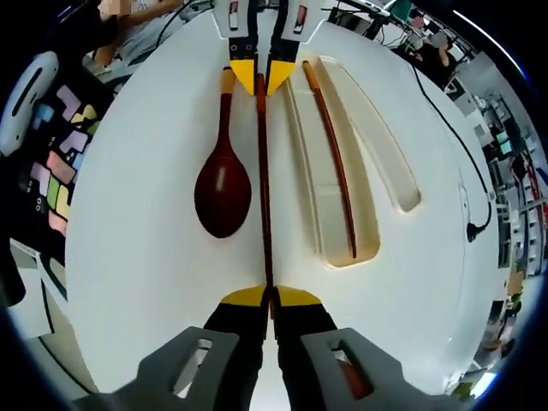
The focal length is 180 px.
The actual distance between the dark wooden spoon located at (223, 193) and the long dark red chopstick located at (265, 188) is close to 1.3 inches.
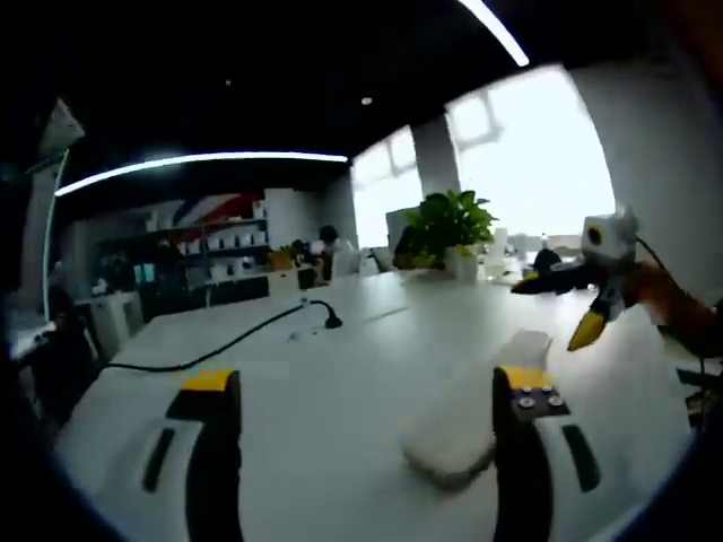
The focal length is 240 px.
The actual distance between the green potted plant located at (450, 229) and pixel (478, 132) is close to 82.5 inches.
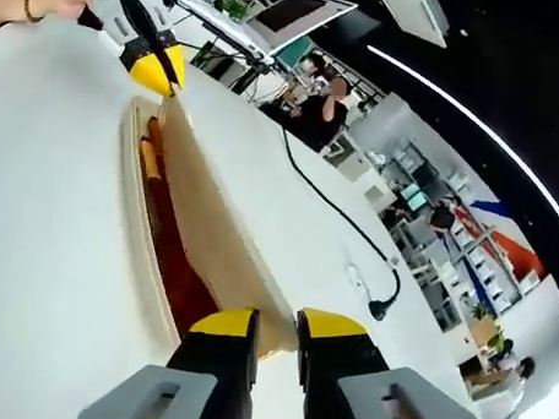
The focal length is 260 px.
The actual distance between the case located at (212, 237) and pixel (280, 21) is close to 25.3 inches.
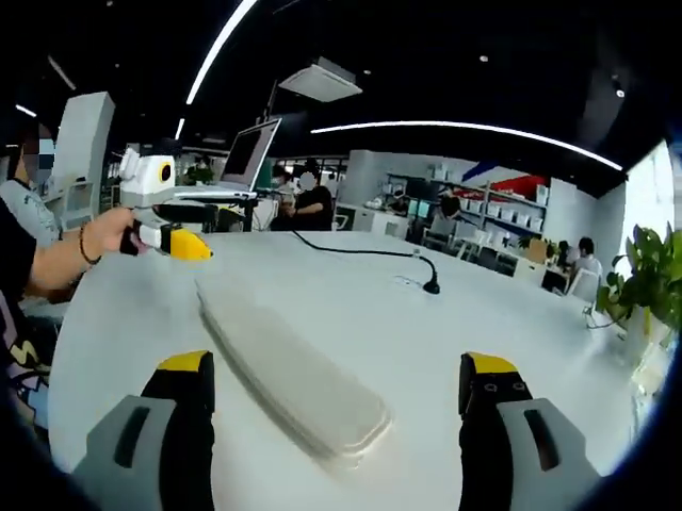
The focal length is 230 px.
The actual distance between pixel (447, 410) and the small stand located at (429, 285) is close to 12.3 inches.
